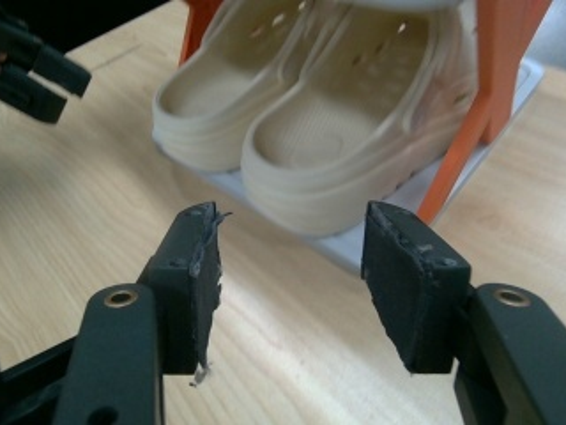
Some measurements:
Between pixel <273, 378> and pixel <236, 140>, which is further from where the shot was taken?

Pixel <236, 140>.

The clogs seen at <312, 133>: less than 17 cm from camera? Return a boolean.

False

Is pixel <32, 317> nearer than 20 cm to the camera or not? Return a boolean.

False

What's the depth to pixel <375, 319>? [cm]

Approx. 22.3 cm.

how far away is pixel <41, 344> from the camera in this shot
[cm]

Approx. 23.2 cm.

